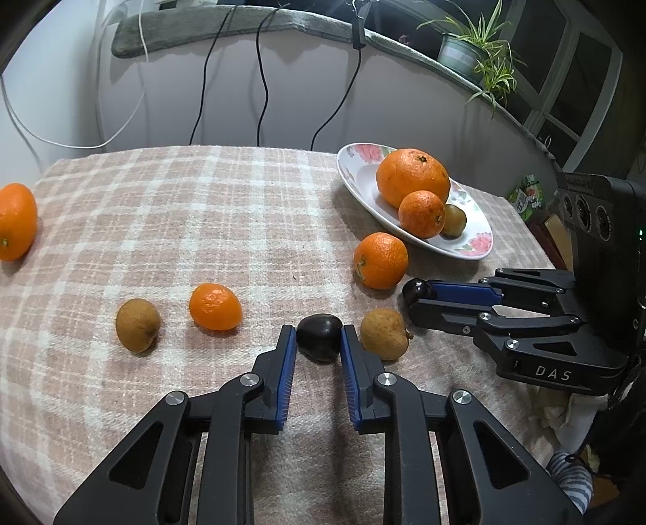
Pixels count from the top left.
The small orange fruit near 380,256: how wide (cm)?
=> 3.5 cm
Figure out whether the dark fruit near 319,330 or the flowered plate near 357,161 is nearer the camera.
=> the dark fruit
